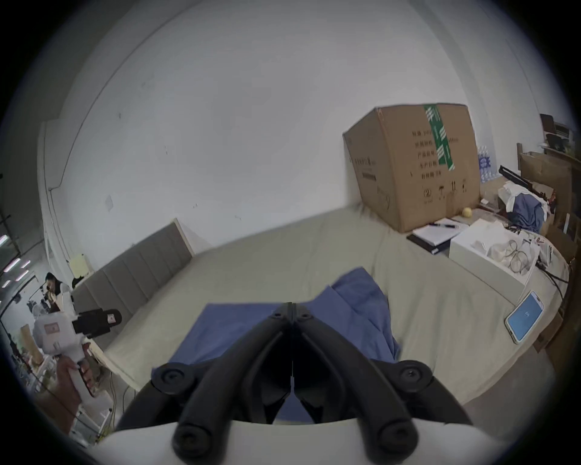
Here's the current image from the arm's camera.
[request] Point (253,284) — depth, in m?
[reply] 0.663
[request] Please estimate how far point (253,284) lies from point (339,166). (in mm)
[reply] 957
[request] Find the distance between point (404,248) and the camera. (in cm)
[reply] 52.6
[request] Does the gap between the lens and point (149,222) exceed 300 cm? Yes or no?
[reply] No.
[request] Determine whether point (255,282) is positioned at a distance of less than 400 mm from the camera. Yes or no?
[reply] No.
